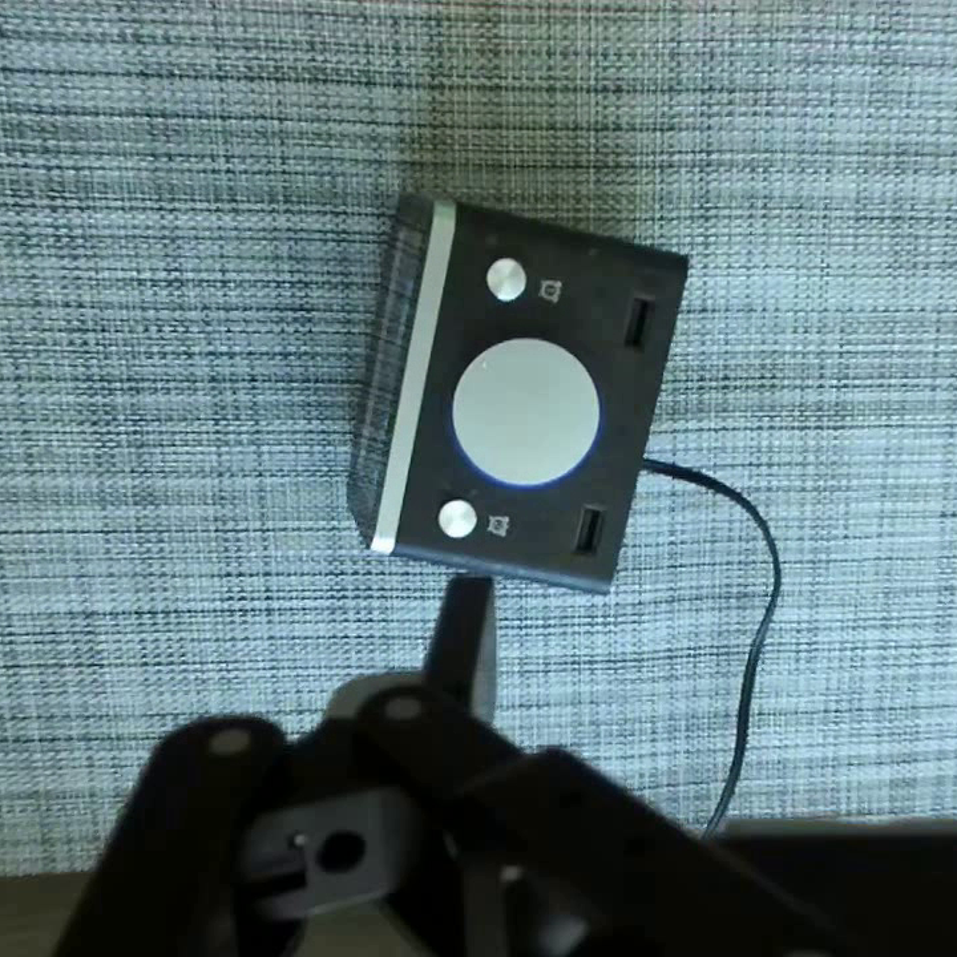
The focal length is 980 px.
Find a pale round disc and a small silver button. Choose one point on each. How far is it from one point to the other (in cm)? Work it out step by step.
Pale round disc: pixel (525, 412), depth ~ 26.2 cm
Small silver button: pixel (507, 279), depth ~ 25.6 cm
Gap across the image ~ 3.5 cm
Depth gap = 26.2 - 25.6 = 0.6 cm
Total distance = sqrt(gap across the image**2 + depth gap**2) = sqrt(3.5**2 + 0.6**2) = 3.6 cm
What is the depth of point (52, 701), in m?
0.34
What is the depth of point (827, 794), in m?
0.38
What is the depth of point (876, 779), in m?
0.38
